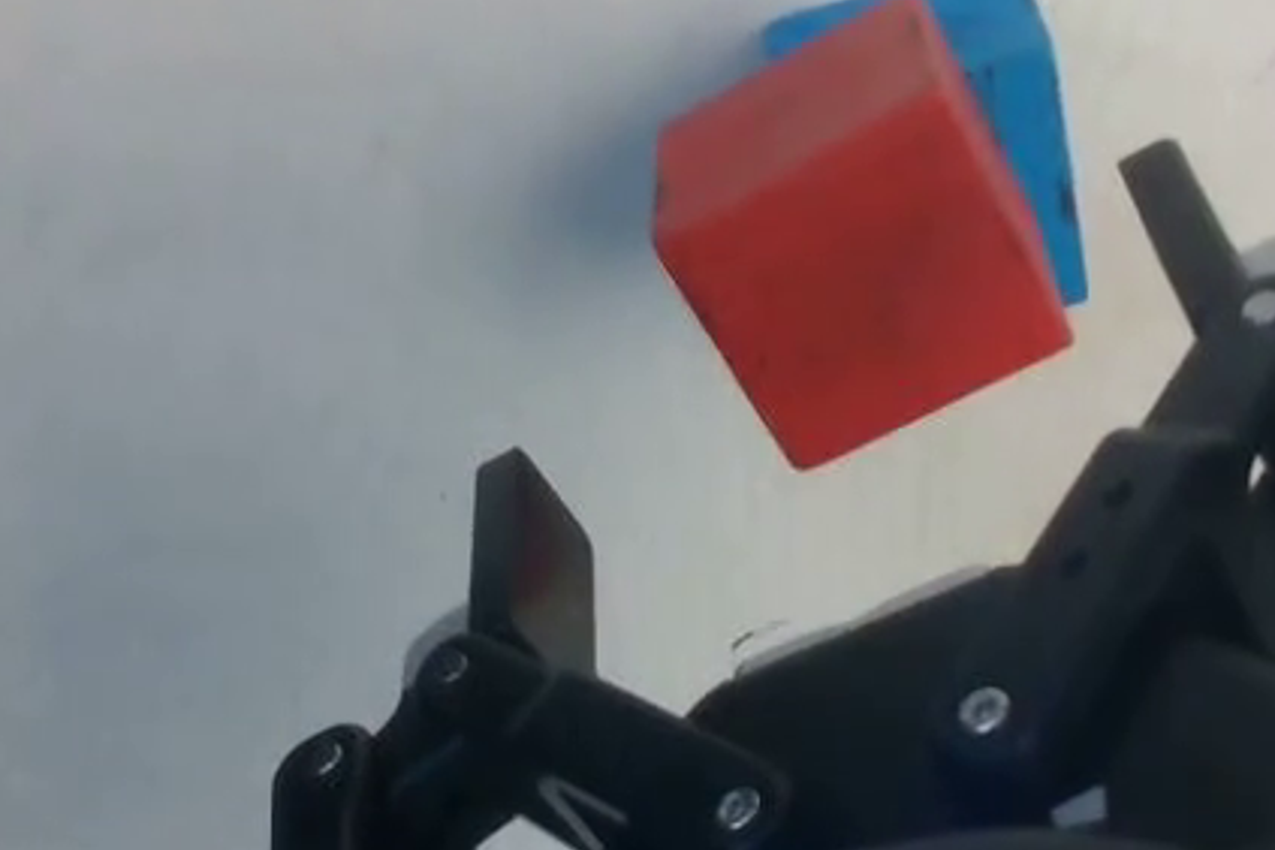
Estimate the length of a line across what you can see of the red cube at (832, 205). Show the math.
Real size ≈ 6.6 cm
Opposite edges: (765, 71), (933, 408)
Size in the image = √((933 - 765)² + (408 - 71)²) = 377 px
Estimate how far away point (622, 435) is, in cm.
41.8
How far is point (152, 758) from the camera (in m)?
0.480
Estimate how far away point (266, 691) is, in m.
0.465
